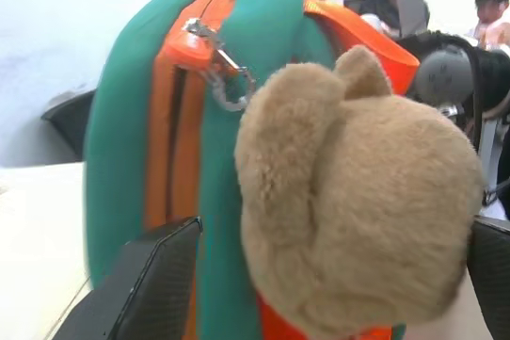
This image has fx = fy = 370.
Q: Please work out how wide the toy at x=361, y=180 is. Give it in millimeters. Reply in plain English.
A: Close to 62 mm.
